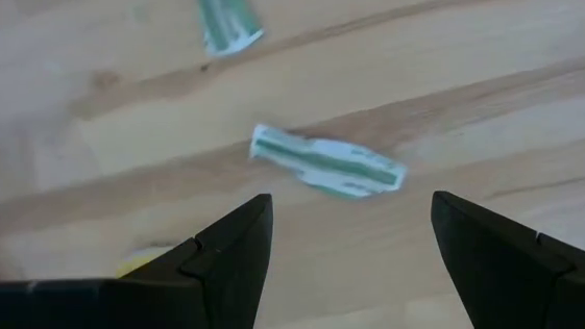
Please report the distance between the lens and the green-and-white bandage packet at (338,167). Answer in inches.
About 7.7 in from the camera.
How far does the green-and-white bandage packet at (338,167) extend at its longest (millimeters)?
That's around 92 mm.
